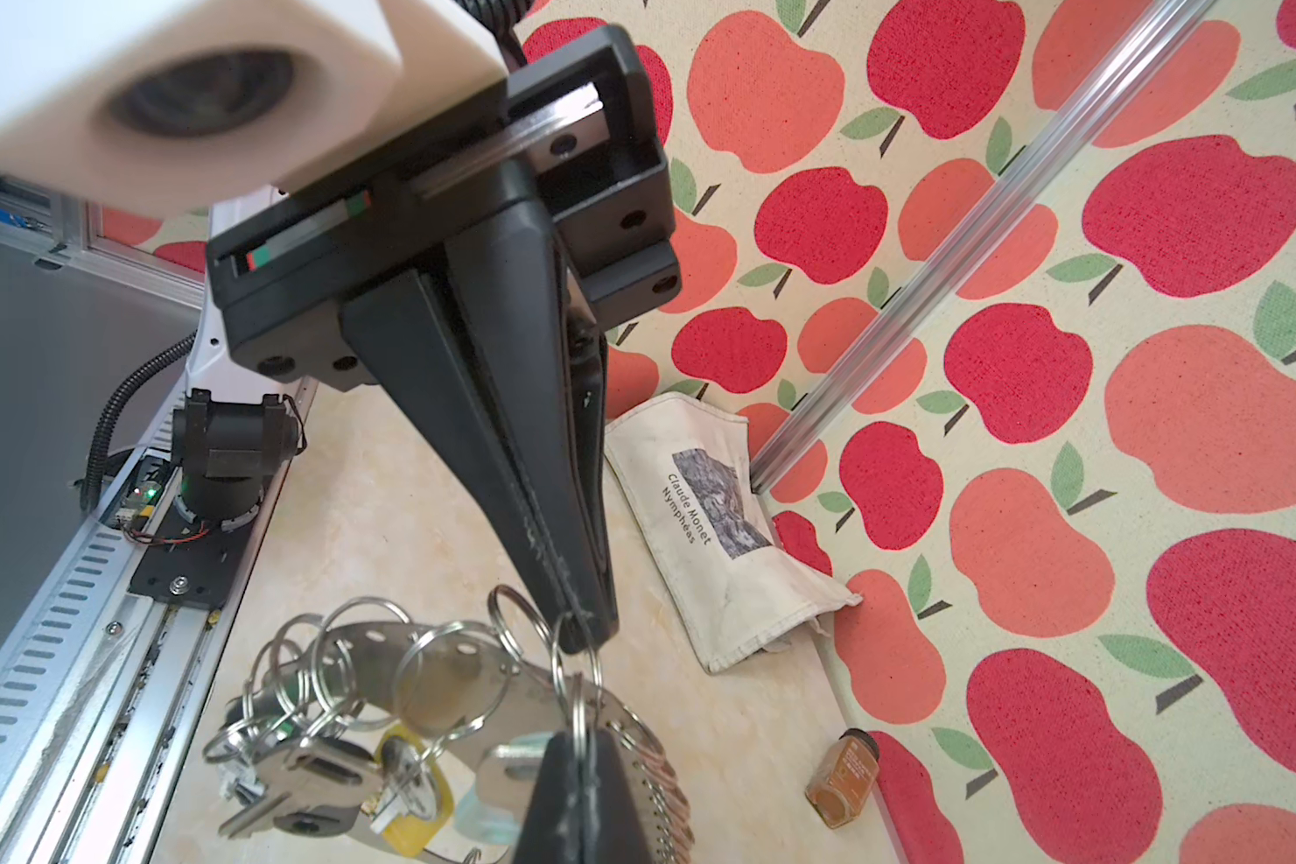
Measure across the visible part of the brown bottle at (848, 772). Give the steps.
Actual size: about 10.6 cm
Opposite edges: (821, 819), (870, 736)
Size in the image = sqrt((870 - 821)^2 + (819 - 736)^2) = 96 px
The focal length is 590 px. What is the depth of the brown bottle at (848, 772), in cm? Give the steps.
Distance = focal length * actual size / size in the image = 590 * 10.6 / 96 = 65.1 cm
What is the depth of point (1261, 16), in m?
0.590
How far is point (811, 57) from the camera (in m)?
0.648
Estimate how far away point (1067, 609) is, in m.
0.607
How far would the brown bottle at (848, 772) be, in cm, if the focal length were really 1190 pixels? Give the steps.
Distance = focal length * actual size / size in the image = 1190 * 10.6 / 96 = 131.4 cm
